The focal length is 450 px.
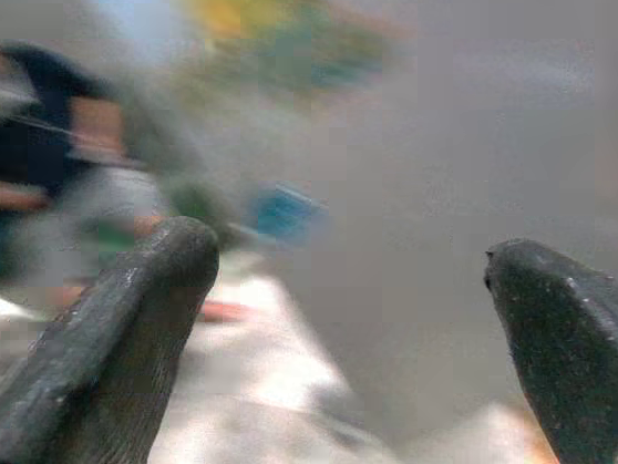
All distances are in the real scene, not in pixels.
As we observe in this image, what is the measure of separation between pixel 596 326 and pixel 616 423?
0.044ft

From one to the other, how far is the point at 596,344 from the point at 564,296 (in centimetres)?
1.0

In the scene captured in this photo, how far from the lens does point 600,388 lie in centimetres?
6.5

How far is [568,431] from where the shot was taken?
0.072 metres

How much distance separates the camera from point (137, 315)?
0.066 metres

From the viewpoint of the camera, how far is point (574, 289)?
73 mm

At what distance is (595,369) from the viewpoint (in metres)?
0.067

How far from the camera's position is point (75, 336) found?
60 millimetres

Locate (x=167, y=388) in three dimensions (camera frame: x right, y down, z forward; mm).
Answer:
(-26, 28, 81)

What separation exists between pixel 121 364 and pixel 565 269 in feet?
0.239

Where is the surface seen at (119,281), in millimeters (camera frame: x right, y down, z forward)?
(-30, 8, 70)

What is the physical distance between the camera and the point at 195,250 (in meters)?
0.093

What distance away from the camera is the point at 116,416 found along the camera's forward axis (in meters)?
0.062

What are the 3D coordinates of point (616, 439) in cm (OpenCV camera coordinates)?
(4.3, 2.9, 6.3)

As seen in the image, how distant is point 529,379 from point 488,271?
26 millimetres

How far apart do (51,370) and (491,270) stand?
0.273ft

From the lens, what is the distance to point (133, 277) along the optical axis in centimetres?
7.1
